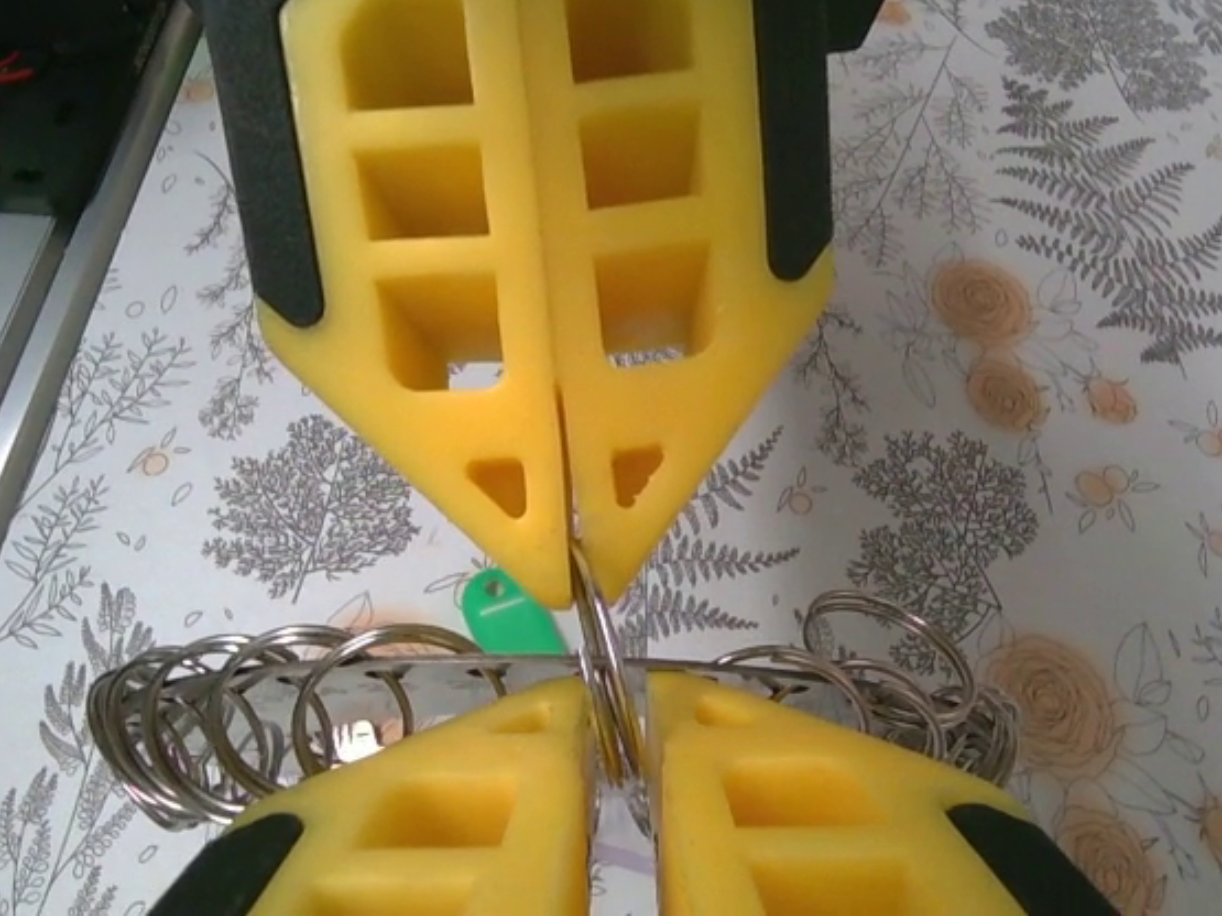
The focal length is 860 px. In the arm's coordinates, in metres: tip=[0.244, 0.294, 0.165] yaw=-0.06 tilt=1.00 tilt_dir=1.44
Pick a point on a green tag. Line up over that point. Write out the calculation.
Green tag: pixel (509, 624)
Where the gripper would land: (556, 832)
Error right in the picture ~ -0.014 m
Error up in the picture ~ 0.053 m
Picture right, in the arm's axes = (cos(yaw), sin(yaw)) = (cos(-0.06), sin(-0.06)) = (0.998, -0.060)
Picture up, in the arm's axes = (-sin(yaw), cos(yaw)) = (0.060, 0.998)
Move = error right * picture right + error up * picture up = -0.014 * (0.998, -0.060) + 0.053 * (0.060, 0.998) = (-0.011, 0.054) m
New position = tip + move = (0.244, 0.294) + (-0.011, 0.054) = (0.233, 0.348) m
Length of the move = sqrt((-0.011)**2 + 0.054**2) = 0.055 m
Lined up already (within 0.02 m)? 0.055 >= 0.02, so no
